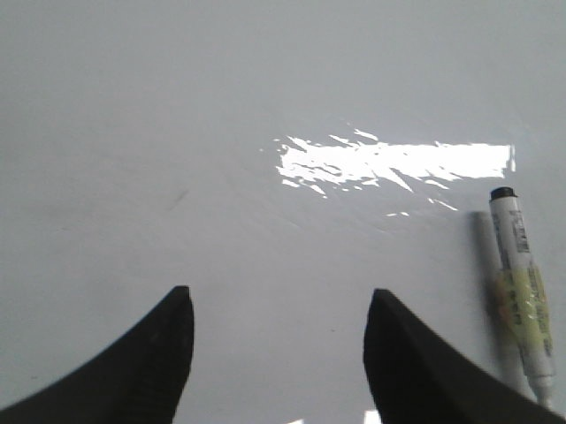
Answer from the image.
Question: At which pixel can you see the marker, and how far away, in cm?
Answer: x=522, y=296, 24.3 centimetres

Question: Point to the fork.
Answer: This photo doesn't show any fork.

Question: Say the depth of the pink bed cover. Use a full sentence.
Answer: This image doesn't seem to have a pink bed cover in it.

